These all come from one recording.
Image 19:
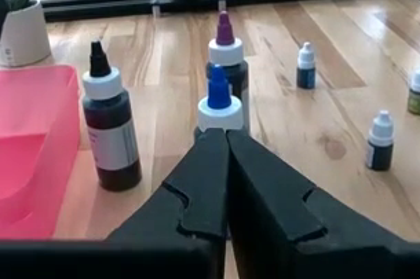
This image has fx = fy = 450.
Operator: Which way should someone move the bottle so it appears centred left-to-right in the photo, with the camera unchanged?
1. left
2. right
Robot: 2.
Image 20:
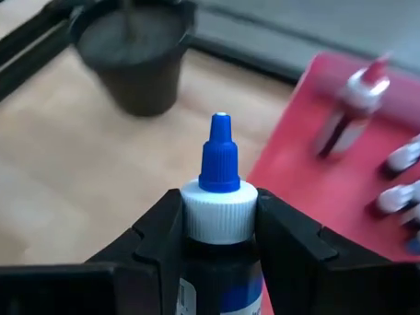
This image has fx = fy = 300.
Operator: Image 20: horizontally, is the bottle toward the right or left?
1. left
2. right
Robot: 2.
